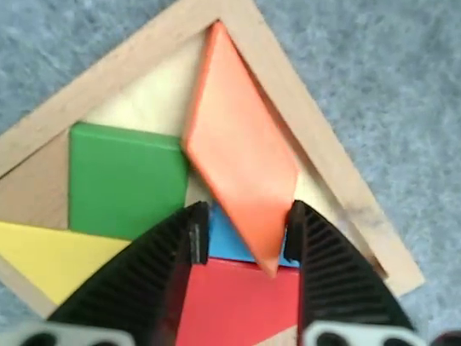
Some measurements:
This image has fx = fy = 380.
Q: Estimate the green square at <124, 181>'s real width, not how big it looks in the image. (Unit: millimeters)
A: roughly 35mm
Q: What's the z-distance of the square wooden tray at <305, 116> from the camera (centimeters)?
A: Maybe 11.0cm.
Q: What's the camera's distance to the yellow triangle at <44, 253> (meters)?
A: It's about 0.125m away.
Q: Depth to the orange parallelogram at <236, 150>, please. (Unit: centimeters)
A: Roughly 10.8cm from the viewpoint.
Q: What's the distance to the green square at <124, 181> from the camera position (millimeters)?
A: Roughly 115mm.
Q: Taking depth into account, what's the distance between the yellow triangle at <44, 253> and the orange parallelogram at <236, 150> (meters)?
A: About 0.073m apart.
